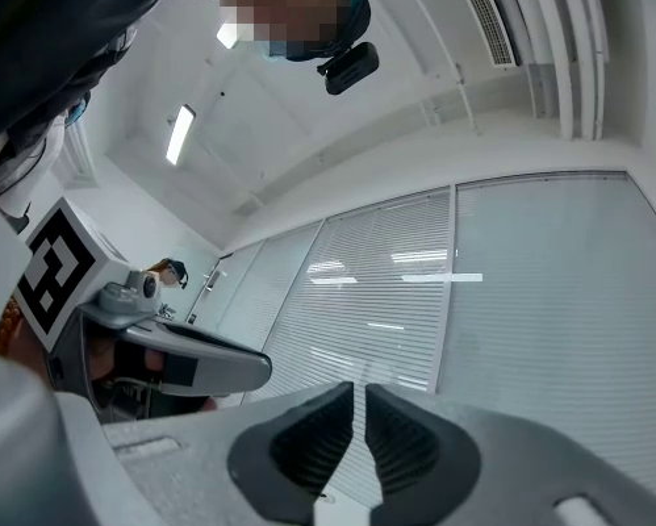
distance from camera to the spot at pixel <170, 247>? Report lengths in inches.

The spot at pixel <170, 247> sits about 133.8in away.

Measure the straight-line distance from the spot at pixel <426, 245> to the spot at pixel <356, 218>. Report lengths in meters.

They're about 0.694m apart.

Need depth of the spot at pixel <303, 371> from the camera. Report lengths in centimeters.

Maybe 93.6cm.

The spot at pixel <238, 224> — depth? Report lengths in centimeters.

450.8cm from the camera.

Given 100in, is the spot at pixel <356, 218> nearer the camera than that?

yes

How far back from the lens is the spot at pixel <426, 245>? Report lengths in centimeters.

It's roughly 96.3cm from the lens.

